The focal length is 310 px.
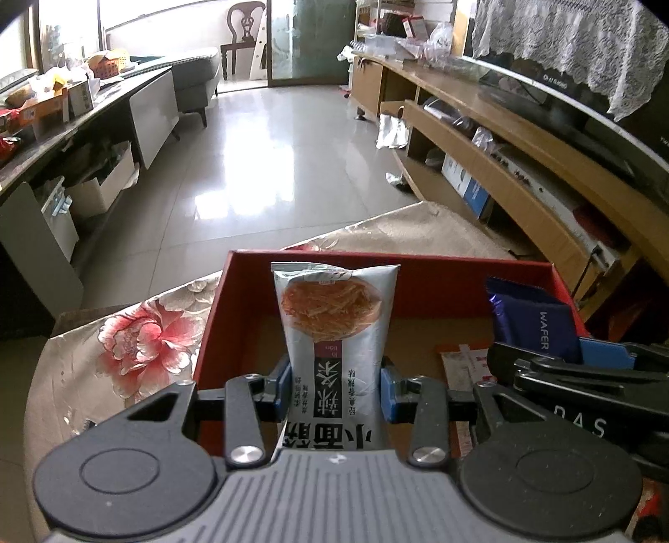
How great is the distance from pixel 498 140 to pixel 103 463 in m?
0.629

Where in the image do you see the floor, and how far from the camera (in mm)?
(234, 196), 894 mm

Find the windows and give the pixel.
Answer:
(70, 16)

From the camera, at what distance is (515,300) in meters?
0.153

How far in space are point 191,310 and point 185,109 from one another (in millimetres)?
1418

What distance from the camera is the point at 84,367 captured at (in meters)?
0.209

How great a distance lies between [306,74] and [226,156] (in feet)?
5.075

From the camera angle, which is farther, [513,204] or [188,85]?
[188,85]

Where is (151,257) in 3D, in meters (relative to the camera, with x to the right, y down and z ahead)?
(-0.474, -0.083, 0.690)

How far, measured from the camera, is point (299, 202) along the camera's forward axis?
0.880 metres

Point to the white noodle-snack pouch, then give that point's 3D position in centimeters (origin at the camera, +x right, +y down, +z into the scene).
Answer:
(334, 334), at (-0.1, 1.9, 13.2)

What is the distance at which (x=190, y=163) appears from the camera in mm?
1048

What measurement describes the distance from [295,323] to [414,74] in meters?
0.801

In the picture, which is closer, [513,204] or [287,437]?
[287,437]

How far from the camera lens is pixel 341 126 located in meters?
1.365

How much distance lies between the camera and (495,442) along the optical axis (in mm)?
60

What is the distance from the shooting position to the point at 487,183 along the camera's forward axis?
47.5 cm

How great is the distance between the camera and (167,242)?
73.2 cm

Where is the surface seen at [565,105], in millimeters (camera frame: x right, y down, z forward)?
(538, -435, 486)
